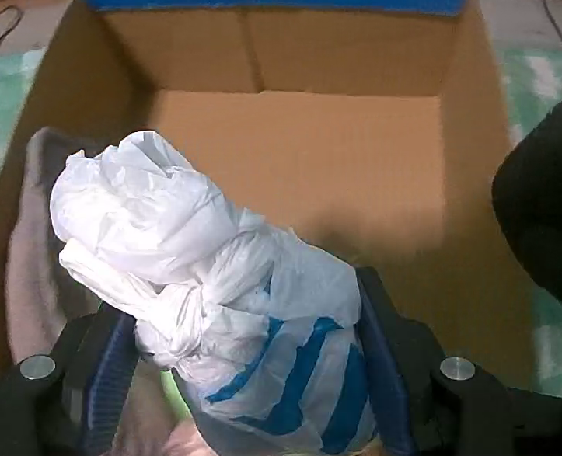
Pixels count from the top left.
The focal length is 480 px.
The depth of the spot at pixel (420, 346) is 0.091 m.
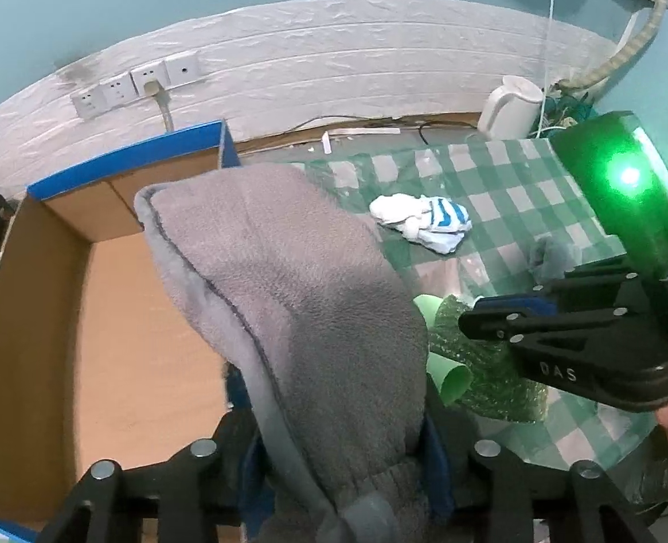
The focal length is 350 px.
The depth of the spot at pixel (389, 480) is 0.080 m.
